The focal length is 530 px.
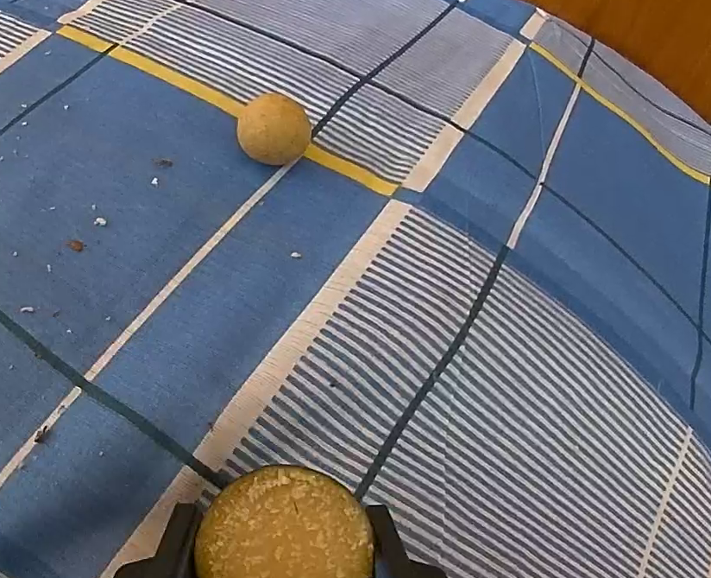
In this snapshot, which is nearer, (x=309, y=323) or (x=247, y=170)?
(x=309, y=323)

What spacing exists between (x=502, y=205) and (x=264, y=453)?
0.402 ft

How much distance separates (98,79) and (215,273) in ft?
0.336

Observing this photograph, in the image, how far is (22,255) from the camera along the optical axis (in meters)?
0.135

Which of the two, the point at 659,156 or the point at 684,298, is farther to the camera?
the point at 659,156

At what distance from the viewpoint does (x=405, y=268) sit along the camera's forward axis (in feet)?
0.535

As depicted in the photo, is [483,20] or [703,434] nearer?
[703,434]

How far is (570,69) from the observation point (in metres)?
0.259

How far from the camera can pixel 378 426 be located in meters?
0.136

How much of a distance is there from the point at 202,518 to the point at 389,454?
52 millimetres

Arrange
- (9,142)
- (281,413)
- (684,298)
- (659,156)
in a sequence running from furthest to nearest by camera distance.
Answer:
(659,156)
(684,298)
(9,142)
(281,413)

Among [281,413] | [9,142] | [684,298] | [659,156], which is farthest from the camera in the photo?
[659,156]

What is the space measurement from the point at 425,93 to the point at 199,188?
0.346ft

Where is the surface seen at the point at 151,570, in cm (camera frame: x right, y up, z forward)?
(-3.6, -4.9, 7.9)

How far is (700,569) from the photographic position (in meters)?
0.140

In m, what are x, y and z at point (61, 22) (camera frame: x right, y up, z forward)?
(-0.125, 0.128, 0.193)

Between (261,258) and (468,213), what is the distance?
7.5cm

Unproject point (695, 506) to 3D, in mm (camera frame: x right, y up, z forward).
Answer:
(126, -70, 151)

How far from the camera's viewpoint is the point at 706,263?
0.702 ft

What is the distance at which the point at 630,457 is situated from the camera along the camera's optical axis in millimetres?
153

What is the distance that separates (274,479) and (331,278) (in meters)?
0.071

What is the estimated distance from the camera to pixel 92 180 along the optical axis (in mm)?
154

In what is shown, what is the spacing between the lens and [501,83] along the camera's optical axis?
0.232 meters
